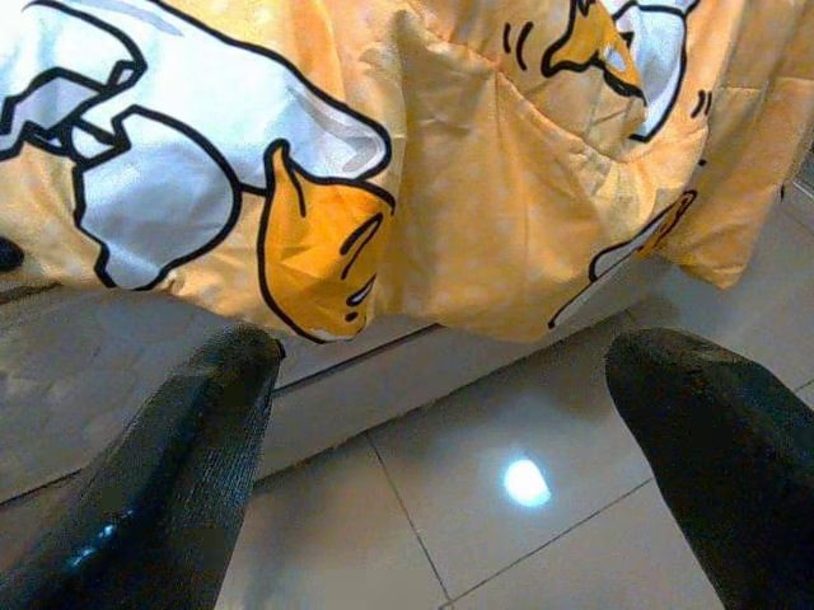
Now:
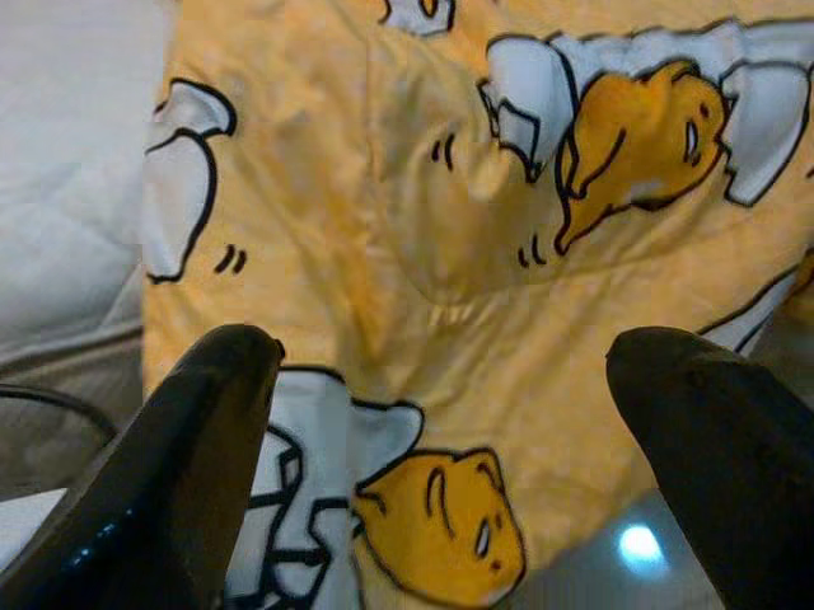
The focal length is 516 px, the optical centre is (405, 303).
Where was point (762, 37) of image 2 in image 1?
out of view
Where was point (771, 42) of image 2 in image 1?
out of view
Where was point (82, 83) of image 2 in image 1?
out of view
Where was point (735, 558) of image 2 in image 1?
on the gripper
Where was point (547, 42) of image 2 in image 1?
out of view
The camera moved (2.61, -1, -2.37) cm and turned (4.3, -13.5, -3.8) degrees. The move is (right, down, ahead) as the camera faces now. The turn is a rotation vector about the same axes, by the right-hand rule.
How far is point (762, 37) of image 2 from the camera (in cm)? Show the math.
In image 1: out of view, so can't triangulate
Depth ~ 39.7 cm
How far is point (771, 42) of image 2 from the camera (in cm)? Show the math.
In image 1: out of view, so can't triangulate
Depth ~ 39.5 cm
